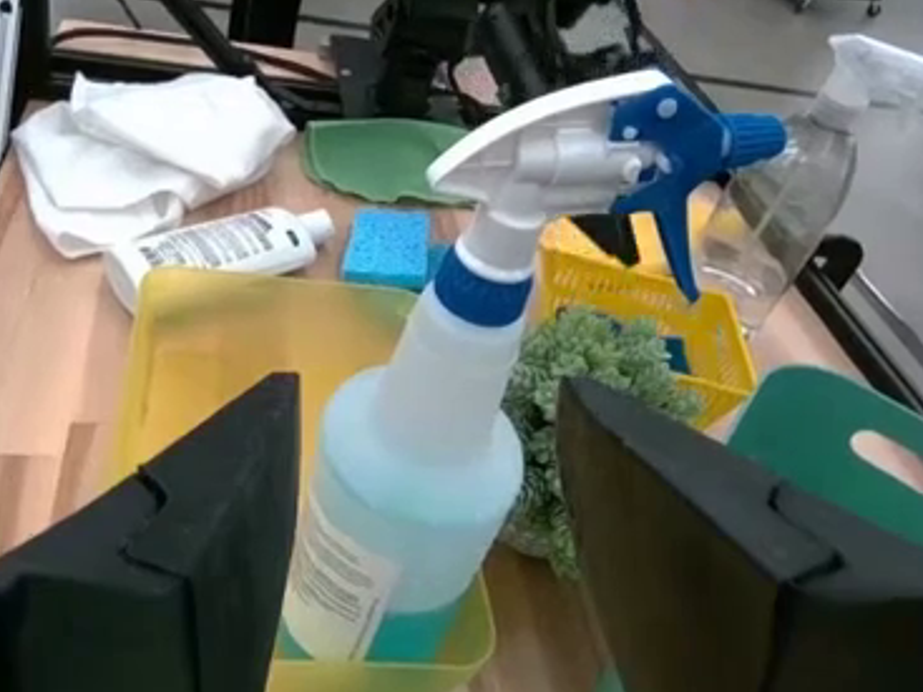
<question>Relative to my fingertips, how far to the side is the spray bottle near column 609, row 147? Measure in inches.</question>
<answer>2.6 inches right, approximately.</answer>
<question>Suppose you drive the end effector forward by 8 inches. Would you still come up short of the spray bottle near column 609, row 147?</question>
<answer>No.</answer>
